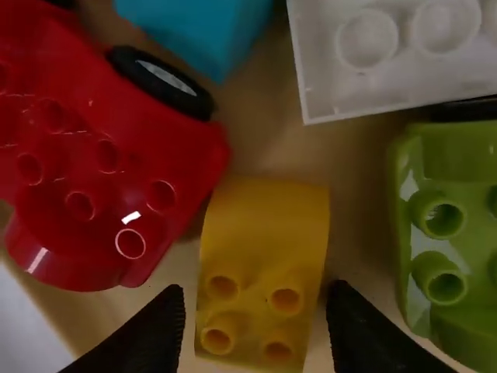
Between the yellow curved block at pixel (264,234) and the green block at pixel (458,225), the end effector is closest to the yellow curved block.
Distance from the fingertips to the white block at pixel (388,54): 0.075 m.
With respect to the gripper tips, the lateral displacement of the blue block at pixel (210,32) is 0.009 m left.
The blue block at pixel (210,32) has a depth from the camera of 0.061 m.
In end-effector coordinates, the vertical delta from the gripper's pointing axis to the blue block at pixel (210,32) is 0.074 m up.
